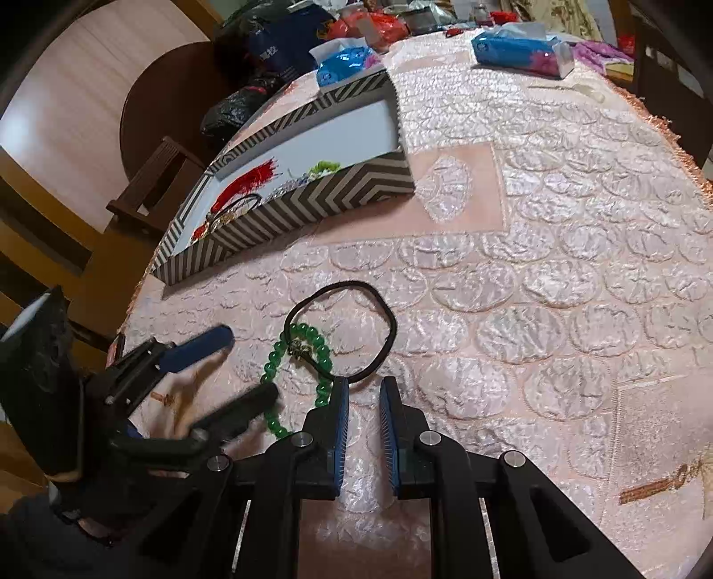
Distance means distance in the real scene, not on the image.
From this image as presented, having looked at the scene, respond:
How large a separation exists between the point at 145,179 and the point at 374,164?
3.150ft

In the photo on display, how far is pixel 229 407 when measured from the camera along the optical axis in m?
0.12

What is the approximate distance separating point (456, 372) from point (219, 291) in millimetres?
213

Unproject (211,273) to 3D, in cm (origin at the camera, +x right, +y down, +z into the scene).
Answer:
(-15.2, -4.4, 25.4)

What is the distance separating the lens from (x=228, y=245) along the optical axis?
0.23m

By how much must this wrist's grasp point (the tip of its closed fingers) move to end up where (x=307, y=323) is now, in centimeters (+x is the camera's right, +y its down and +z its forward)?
(-3.3, -3.2, 3.8)

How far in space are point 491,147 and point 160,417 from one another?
14.76 inches

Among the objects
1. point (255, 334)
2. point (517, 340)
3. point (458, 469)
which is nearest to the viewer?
point (458, 469)

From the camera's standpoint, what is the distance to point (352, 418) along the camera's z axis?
0.423ft

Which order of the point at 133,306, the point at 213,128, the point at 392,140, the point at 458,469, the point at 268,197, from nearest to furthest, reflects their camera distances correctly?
the point at 458,469, the point at 392,140, the point at 268,197, the point at 133,306, the point at 213,128

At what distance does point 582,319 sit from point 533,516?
0.319 ft

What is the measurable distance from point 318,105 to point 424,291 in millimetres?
319

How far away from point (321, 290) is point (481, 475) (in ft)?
0.45

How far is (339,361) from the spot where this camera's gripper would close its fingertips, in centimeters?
2.3

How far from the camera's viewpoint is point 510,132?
16.4 centimetres

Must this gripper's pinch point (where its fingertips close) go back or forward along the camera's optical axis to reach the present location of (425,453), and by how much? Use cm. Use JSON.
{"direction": "back", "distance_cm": 5.9}

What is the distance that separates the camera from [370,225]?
0.586 ft

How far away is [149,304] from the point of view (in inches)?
12.72

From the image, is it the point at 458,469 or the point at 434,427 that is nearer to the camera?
the point at 458,469

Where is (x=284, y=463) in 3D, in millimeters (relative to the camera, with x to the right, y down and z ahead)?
(-20, 40, 65)

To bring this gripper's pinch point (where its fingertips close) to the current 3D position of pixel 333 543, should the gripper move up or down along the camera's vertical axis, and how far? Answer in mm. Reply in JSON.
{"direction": "down", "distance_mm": 77}

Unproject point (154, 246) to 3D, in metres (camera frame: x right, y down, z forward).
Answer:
(-0.666, -0.228, 0.696)

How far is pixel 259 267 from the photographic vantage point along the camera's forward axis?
0.22 meters

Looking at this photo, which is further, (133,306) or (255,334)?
(133,306)

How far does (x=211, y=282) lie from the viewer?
249 millimetres

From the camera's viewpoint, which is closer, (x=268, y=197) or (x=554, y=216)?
(x=554, y=216)

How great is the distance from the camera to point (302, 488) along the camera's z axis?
0.201 ft
